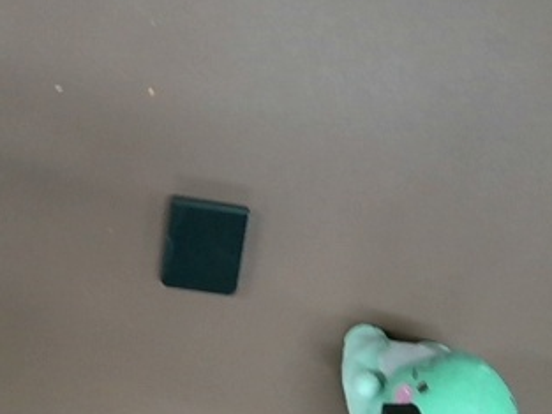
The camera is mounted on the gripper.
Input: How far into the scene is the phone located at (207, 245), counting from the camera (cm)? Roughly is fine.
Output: about 63 centimeters
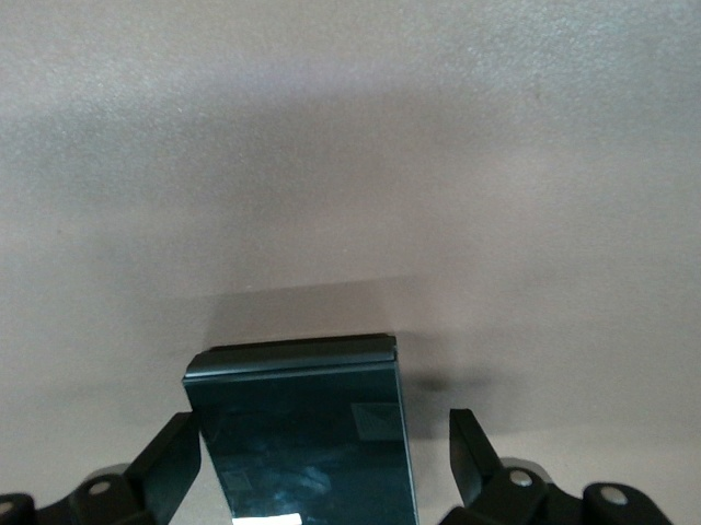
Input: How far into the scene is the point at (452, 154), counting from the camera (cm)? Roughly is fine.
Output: about 12 centimeters
